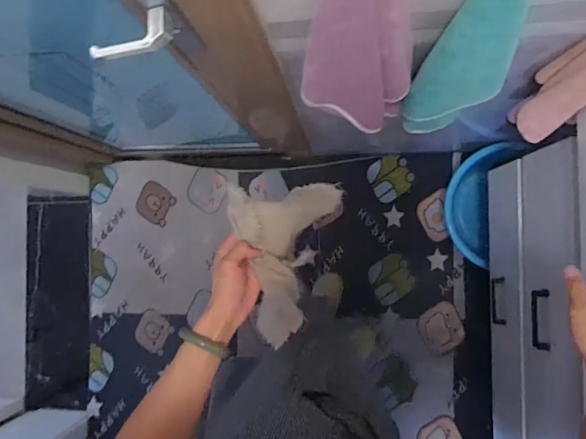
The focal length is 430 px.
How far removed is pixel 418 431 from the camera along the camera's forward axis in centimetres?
140.8

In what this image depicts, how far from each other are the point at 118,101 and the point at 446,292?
128.5 centimetres

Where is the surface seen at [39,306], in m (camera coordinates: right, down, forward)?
(-0.988, 0.338, 1.662)

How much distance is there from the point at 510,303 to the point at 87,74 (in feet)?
4.665

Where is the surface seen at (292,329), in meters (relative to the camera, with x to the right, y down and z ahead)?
(0.000, 0.180, 0.698)

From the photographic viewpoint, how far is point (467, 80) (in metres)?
0.541

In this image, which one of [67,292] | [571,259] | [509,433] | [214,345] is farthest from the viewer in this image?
[67,292]

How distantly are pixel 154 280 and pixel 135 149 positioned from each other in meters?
0.473

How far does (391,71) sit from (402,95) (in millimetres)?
83

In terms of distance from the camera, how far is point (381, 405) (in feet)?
4.523

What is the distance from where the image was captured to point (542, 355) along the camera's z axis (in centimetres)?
81.4

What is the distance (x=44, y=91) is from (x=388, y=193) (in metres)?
1.117

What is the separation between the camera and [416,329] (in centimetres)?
141.3

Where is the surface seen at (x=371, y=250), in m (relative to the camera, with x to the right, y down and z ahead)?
(0.264, 0.103, 1.423)

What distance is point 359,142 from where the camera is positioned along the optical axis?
1.386 meters

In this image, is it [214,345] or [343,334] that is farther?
[343,334]

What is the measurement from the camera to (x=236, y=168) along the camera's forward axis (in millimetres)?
1484

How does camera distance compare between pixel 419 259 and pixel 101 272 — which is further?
pixel 101 272

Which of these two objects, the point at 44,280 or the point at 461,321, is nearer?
the point at 461,321

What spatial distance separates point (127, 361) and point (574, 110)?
5.063 feet

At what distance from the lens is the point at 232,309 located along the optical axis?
520 mm

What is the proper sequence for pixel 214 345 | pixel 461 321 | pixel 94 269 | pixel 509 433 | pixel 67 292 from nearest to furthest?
pixel 214 345 → pixel 509 433 → pixel 461 321 → pixel 94 269 → pixel 67 292

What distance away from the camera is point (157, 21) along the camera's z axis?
503 millimetres
